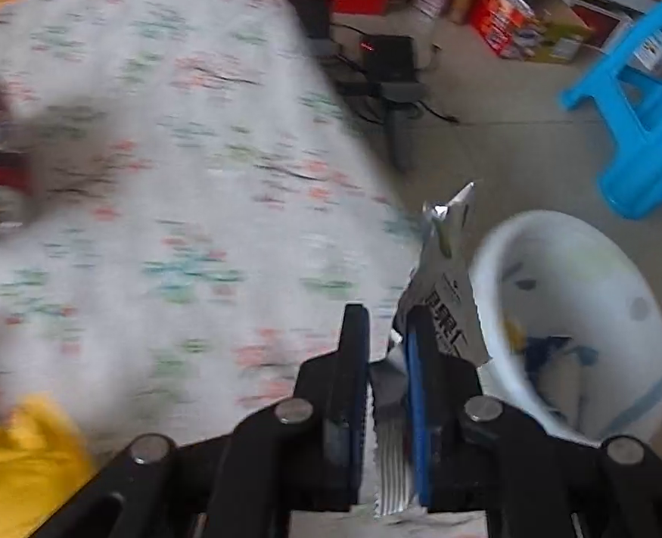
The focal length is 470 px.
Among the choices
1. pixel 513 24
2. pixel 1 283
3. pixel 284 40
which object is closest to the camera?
pixel 1 283

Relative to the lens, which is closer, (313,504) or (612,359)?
(313,504)

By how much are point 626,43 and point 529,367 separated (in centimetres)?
82.4

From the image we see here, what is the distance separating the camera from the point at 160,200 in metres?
0.235

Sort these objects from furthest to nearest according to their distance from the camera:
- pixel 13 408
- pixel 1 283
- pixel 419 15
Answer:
pixel 419 15 > pixel 1 283 > pixel 13 408

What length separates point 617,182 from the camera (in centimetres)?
81.0

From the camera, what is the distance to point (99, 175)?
9.14 inches

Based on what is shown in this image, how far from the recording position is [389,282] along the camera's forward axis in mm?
246

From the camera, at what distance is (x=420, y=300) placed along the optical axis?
0.477ft

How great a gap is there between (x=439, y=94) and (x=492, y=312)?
0.711 meters

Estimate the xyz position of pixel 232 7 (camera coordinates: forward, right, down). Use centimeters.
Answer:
(32.2, -8.4, -20.3)

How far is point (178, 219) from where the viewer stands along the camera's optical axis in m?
0.233

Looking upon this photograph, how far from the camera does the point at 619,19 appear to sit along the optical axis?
1.076m

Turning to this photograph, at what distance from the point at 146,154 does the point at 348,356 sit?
0.665 ft

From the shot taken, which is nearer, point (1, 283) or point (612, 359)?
point (1, 283)

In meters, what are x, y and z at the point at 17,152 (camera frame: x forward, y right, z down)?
(0.193, -0.162, -0.052)

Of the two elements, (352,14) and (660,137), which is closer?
(660,137)

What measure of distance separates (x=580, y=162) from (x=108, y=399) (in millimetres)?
970

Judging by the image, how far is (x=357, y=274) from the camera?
0.800ft

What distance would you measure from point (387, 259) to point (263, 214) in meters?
0.071

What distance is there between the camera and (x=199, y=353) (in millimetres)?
206

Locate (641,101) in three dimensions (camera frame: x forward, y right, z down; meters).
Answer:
(0.995, 0.837, -0.436)

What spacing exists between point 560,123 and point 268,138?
887 mm
